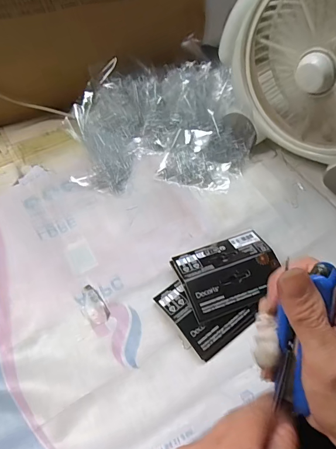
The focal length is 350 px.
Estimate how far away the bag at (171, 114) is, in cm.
47.1
